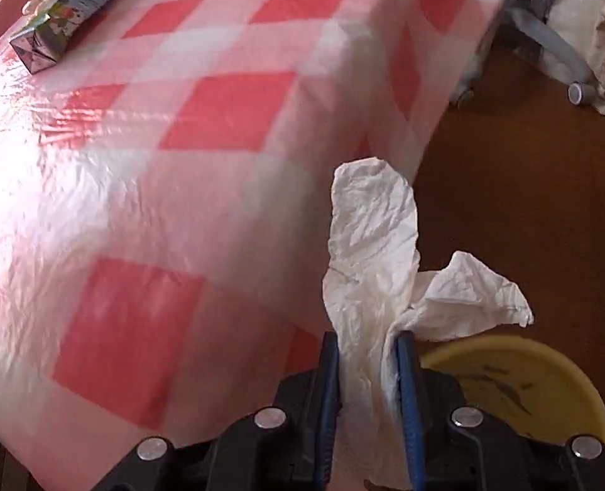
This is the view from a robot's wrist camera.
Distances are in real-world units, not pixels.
As the crow flies, the spot at (407, 226) to the spot at (161, 119) is 133 mm.
The distance from the camera to the spot at (161, 119) exceeds that to the spot at (406, 379) by 90 mm.
Seen from the camera, the spot at (282, 117) lies further off than the spot at (148, 375) by about 46 mm.
The spot at (164, 424) has a depth from the camera of 108 mm.
